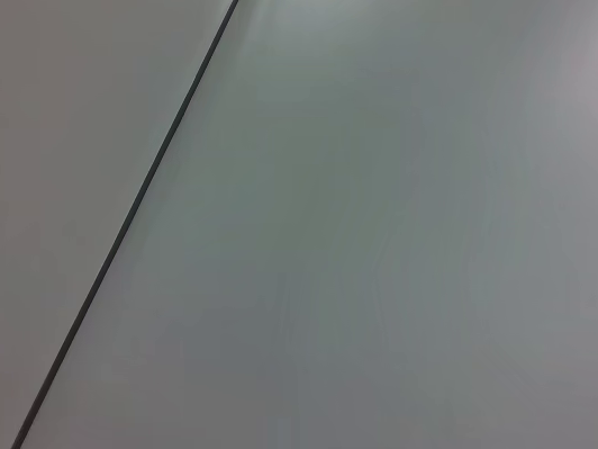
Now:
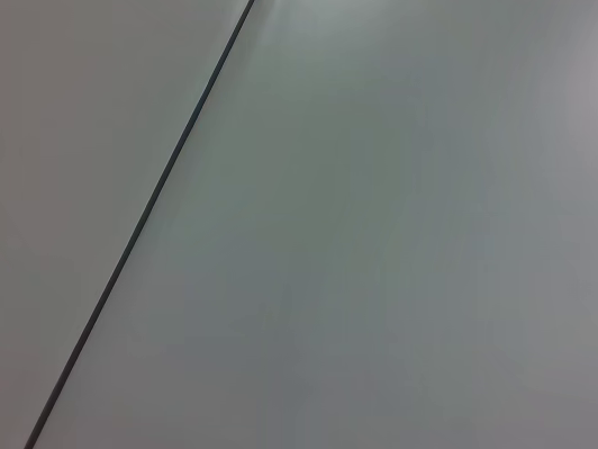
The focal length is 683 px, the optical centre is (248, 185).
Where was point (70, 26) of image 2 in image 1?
[56, 20]
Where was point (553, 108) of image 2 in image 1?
[539, 101]
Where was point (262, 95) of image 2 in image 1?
[250, 88]
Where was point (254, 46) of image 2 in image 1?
[242, 40]
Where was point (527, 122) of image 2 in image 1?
[514, 115]
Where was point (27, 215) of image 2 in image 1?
[14, 210]
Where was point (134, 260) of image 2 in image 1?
[122, 254]
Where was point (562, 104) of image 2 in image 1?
[548, 97]
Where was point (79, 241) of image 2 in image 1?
[67, 236]
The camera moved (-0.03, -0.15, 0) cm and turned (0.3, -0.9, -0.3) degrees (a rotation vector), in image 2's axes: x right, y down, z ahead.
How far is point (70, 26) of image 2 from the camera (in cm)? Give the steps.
Same point in image 1: (56, 20)
Lens distortion: small
Without the rotation = (56, 20) rotated by (-0.3, 0.9, 0.3) degrees = (69, 24)
Parallax in y = 24 − 26 = -2 px, too small to triangulate
Depth ≈ 41.3 cm
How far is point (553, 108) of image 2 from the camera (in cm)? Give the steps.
Same point in image 1: (539, 101)
Lens distortion: small
Without the rotation = (539, 101) rotated by (-0.3, 0.9, 0.3) degrees = (552, 106)
Parallax in y = 106 − 108 = -2 px, too small to triangulate
Depth ≈ 54.7 cm
